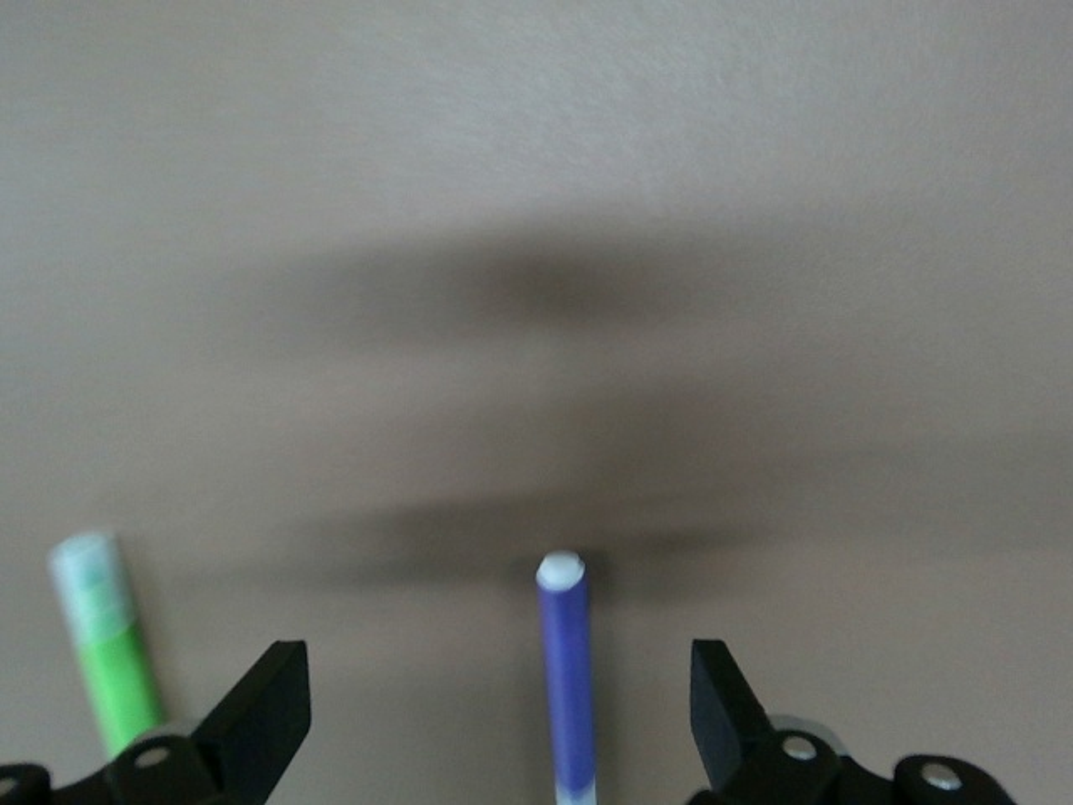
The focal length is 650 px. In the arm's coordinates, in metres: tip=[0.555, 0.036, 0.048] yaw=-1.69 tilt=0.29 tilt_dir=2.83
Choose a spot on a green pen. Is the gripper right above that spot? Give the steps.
Green pen: pixel (106, 659)
Where the gripper would land: (518, 546)
Error right in the picture ≈ -0.144 m
Error up in the picture ≈ -0.042 m
Picture right, in the arm's axes = (cos(yaw), sin(yaw)) = (cos(-1.69), sin(-1.69)) = (-0.119, -0.993)
Picture up, in the arm's axes = (-sin(yaw), cos(yaw)) = (0.993, -0.119)
Move = error right × picture right + error up × picture up = -0.144 × (-0.119, -0.993) + (-0.042) × (0.993, -0.119) = (-0.025, 0.148) m
Target = tip + move = (0.555, 0.036) + (-0.025, 0.148) = (0.530, 0.184) m
Distance to move = √((-0.025)² + 0.148²) = 0.150 m
Lined up (within 0.02 m)? 0.150 ≥ 0.02, so no
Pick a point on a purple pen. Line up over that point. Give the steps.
Purple pen: pixel (567, 671)
Where the gripper would land: (518, 546)
Error right in the picture ≈ 0.017 m
Error up in the picture ≈ -0.040 m
Picture right, in the arm's axes = (cos(yaw), sin(yaw)) = (cos(-1.69), sin(-1.69)) = (-0.119, -0.993)
Picture up, in the arm's axes = (-sin(yaw), cos(yaw)) = (0.993, -0.119)
Move = error right × picture right + error up × picture up = 0.017 × (-0.119, -0.993) + (-0.040) × (0.993, -0.119) = (-0.042, -0.012) m
Target = tip + move = (0.555, 0.036) + (-0.042, -0.012) = (0.513, 0.024) m
Distance to move = √((-0.042)² + (-0.012)²) = 0.044 m
Lined up before moving (within 0.02 m)? 0.044 ≥ 0.02, so no
